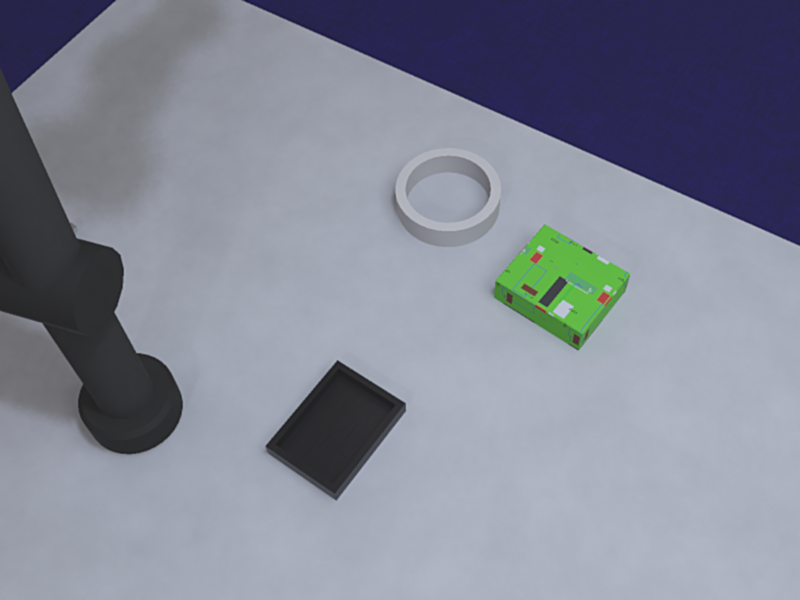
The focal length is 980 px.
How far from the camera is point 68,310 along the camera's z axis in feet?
1.953

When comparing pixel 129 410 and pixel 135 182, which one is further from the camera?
pixel 135 182

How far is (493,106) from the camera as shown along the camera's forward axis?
5.984 ft

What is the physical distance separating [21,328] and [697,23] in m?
1.523

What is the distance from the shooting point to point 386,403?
0.782m

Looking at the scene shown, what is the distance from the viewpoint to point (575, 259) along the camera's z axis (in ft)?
2.693

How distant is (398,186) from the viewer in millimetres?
874

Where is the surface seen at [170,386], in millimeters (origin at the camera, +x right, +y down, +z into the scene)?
(-179, 68, 764)

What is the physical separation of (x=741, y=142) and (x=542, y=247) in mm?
1078

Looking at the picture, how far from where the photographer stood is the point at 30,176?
0.533 meters

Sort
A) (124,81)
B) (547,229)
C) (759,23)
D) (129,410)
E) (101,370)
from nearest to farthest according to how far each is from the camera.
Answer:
(101,370) → (129,410) → (547,229) → (124,81) → (759,23)

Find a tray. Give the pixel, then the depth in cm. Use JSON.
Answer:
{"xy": [336, 429], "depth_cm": 77.4}

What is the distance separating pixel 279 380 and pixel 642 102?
1.231 metres

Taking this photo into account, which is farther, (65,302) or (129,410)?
(129,410)

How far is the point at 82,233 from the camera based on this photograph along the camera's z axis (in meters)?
0.889

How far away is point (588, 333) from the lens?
80.1 cm

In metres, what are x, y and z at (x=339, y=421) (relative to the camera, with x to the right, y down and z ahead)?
(-0.048, 0.096, 0.777)

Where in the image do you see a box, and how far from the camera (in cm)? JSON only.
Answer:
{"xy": [561, 286], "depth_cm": 80.7}

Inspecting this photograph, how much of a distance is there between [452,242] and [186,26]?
15.61 inches
